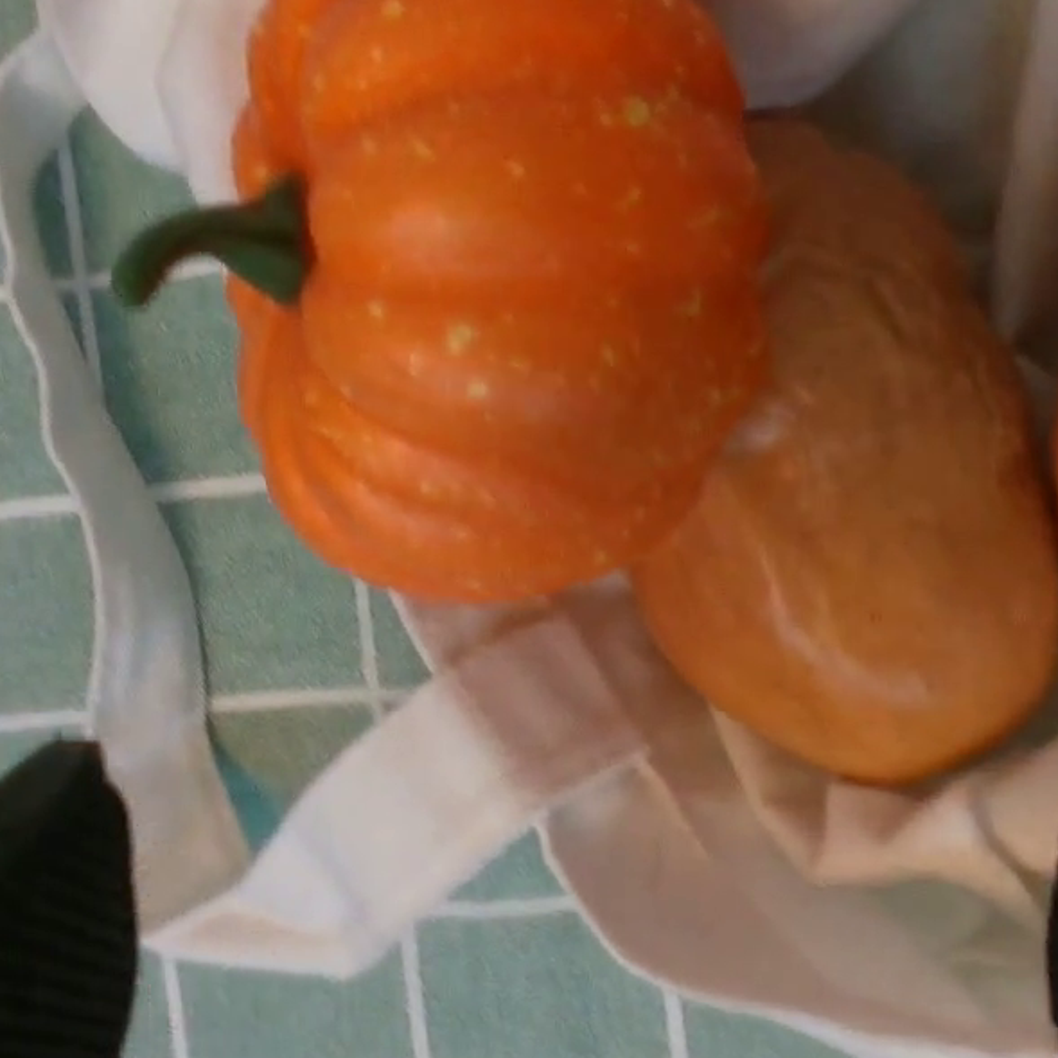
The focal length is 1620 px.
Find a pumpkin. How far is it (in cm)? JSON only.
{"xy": [493, 234], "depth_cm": 17.4}
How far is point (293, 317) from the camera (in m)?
0.198
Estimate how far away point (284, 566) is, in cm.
29.5
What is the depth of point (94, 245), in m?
0.297
